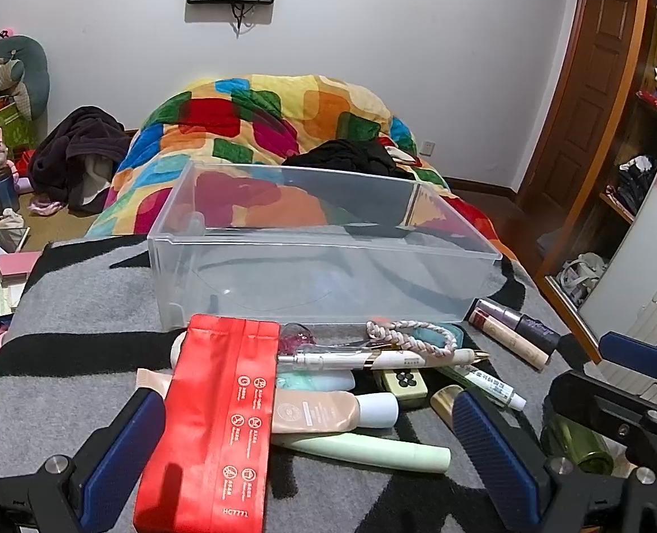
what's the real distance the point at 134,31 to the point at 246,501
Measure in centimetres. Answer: 184.7 cm
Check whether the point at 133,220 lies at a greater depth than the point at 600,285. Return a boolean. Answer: false
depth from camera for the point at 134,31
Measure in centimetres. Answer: 117.8 cm
